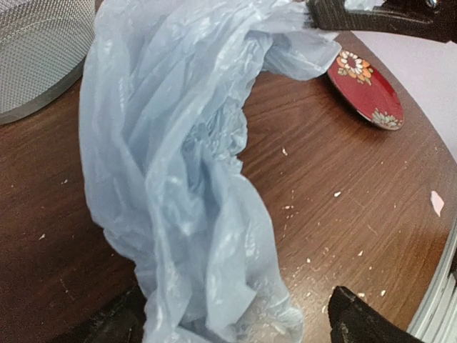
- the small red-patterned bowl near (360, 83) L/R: Right
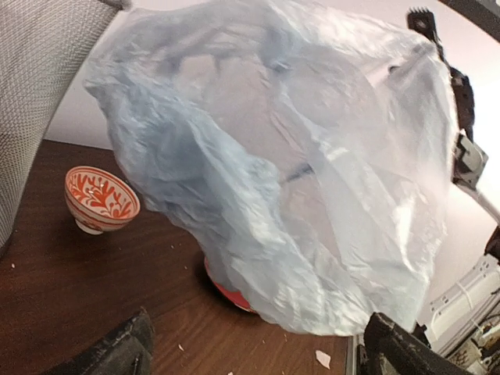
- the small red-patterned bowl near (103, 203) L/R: Left
